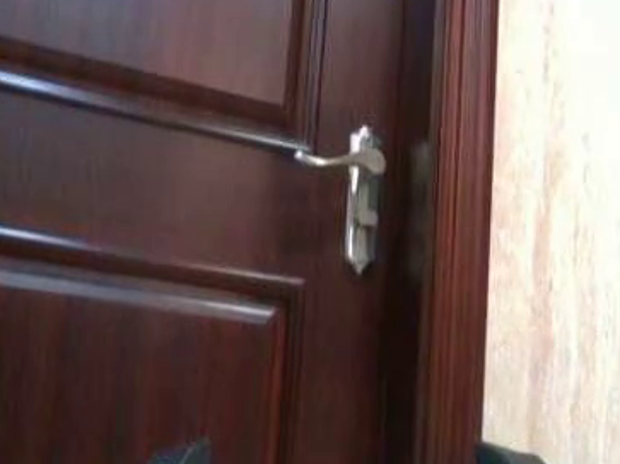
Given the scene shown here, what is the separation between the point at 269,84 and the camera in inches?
28.76

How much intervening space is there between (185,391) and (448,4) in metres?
0.479

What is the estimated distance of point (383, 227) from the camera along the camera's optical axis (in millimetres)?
735

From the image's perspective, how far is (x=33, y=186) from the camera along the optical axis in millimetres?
641

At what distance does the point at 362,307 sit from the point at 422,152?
0.168 metres

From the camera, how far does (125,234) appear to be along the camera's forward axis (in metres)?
0.661

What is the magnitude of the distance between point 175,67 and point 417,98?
309 millimetres

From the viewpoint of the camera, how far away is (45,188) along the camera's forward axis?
64.4 centimetres

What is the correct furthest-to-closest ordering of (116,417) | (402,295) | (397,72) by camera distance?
(397,72) → (402,295) → (116,417)

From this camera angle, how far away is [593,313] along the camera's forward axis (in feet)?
2.285

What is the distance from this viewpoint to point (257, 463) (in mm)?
669

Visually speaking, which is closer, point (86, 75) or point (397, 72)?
point (86, 75)

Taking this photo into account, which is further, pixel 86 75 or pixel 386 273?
pixel 386 273

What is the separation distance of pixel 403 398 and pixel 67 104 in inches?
18.84

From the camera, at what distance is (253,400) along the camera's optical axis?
2.223 feet

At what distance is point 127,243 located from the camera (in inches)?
25.99

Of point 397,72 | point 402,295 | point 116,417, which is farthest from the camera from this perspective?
point 397,72

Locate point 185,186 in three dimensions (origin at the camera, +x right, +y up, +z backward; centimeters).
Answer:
(-15.2, 4.1, -68.6)

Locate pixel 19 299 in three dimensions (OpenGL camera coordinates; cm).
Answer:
(-32.7, -5.7, -62.3)

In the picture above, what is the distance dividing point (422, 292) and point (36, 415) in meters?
0.453

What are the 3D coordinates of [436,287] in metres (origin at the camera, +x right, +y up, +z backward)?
(0.148, -0.049, -0.638)

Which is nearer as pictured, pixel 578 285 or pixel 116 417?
pixel 116 417

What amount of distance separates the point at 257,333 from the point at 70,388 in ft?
0.720
